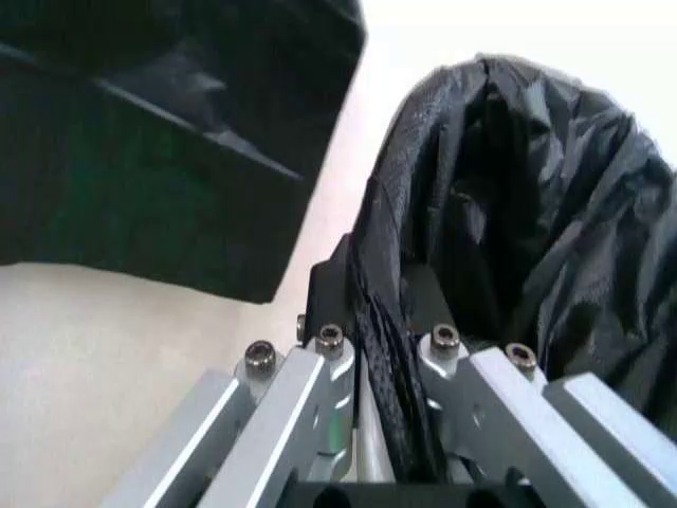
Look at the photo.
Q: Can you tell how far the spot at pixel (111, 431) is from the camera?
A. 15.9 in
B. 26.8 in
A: A
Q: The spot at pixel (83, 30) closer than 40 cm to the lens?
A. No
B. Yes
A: B
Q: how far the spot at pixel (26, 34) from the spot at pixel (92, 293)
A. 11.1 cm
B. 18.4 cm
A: B
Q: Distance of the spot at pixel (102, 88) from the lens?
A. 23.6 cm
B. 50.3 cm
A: A
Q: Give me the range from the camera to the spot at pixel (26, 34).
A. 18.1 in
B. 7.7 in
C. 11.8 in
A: B
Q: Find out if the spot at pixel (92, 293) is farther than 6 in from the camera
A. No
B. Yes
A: B
